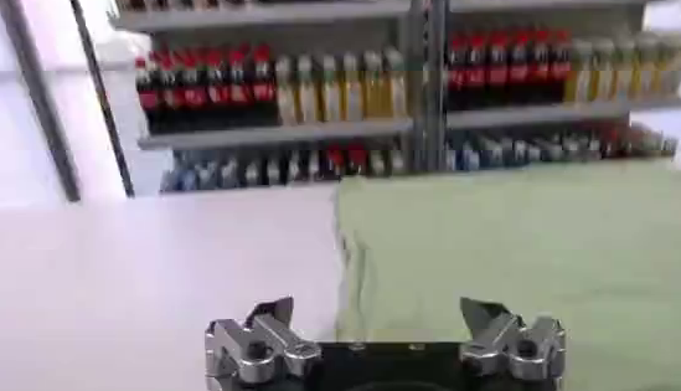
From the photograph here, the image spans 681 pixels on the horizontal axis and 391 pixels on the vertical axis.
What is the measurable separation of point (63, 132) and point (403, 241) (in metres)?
2.047

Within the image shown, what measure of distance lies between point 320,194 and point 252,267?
17.6cm

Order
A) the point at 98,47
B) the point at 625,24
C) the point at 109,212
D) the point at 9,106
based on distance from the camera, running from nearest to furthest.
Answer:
the point at 109,212, the point at 625,24, the point at 98,47, the point at 9,106

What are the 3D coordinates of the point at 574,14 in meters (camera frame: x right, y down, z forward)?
(0.755, -0.582, 1.295)

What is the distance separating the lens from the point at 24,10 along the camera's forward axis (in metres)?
1.744

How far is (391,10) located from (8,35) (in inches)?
64.52

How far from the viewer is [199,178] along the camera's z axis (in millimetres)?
1359

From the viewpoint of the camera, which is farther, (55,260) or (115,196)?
(115,196)

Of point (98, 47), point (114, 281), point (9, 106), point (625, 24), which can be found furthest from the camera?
point (9, 106)

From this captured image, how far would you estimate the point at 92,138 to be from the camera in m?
1.954

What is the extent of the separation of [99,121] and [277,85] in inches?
46.66

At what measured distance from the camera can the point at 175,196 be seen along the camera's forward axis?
0.605m

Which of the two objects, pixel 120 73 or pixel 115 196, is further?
pixel 115 196

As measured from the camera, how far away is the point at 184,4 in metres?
1.156

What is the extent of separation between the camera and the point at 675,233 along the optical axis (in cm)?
40.4

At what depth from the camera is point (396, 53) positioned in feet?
4.126

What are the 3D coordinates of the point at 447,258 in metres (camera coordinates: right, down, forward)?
(0.106, 0.063, 0.403)

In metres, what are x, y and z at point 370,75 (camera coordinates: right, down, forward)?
(0.088, -0.352, 1.208)

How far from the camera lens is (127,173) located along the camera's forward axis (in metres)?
1.306

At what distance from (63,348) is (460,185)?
46.8 centimetres

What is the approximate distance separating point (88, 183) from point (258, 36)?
130.8 cm

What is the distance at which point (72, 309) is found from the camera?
388mm

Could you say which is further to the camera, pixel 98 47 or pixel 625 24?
pixel 98 47
